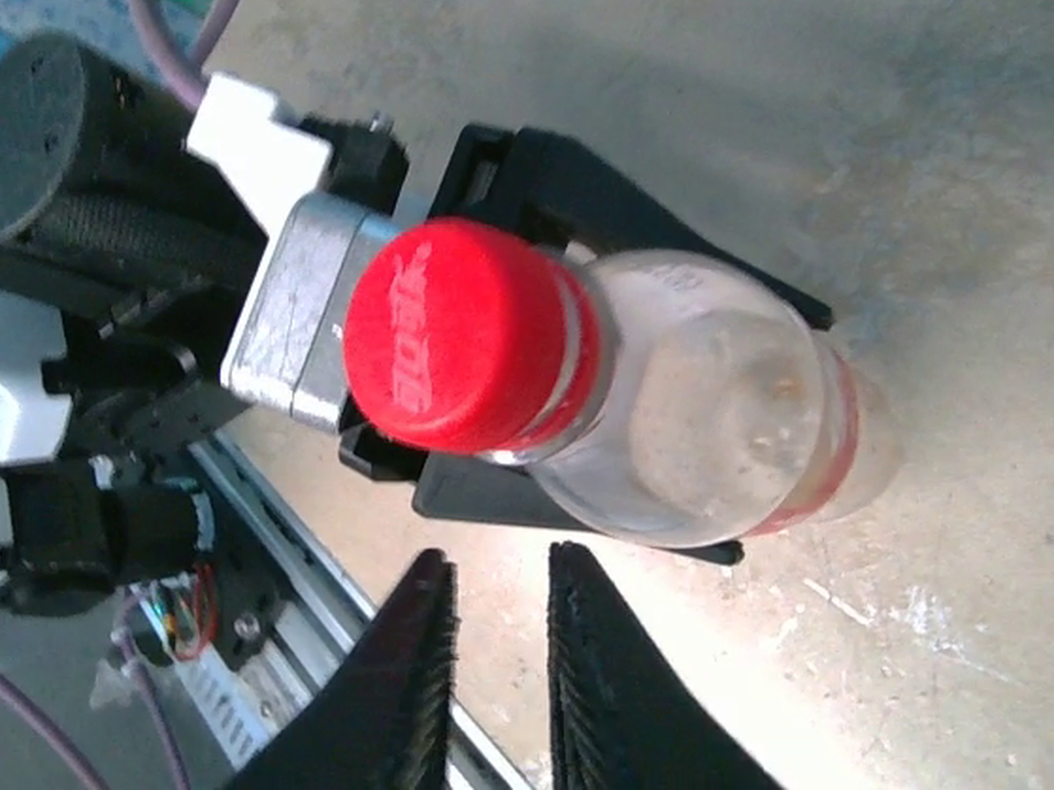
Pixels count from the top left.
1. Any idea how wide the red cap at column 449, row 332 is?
About 3.5 centimetres.
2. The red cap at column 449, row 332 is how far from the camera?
About 8.8 centimetres.
